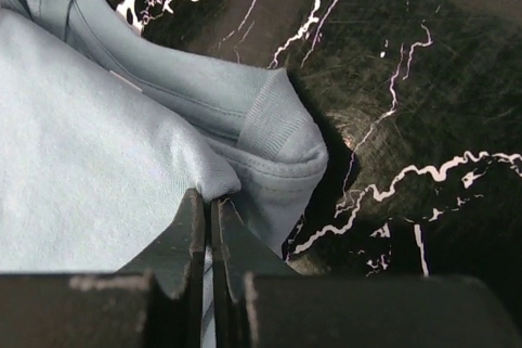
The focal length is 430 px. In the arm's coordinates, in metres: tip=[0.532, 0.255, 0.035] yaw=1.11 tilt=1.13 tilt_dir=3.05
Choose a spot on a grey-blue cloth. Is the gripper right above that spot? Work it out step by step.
Grey-blue cloth: at (73, 131)
Where the gripper would land: (243, 199)
Offset right in the image ≈ -0.072 m
Offset up in the image ≈ 0.031 m
Image right, in the arm's axes = (cos(yaw), sin(yaw)) = (cos(1.11), sin(1.11)) = (0.445, 0.896)
Image up, in the arm's axes = (-sin(yaw), cos(yaw)) = (-0.896, 0.445)
Move = offset right * image right + offset up * image up = -0.072 * (0.445, 0.896) + 0.031 * (-0.896, 0.445) = (-0.060, -0.051) m
Goal = tip + move = (0.532, 0.255) + (-0.060, -0.051) = (0.472, 0.204) m
Length of the move = sqrt((-0.060)^2 + (-0.051)^2) = 0.079 m
Lined up (within 0.02 m)? 0.079 >= 0.02, so no
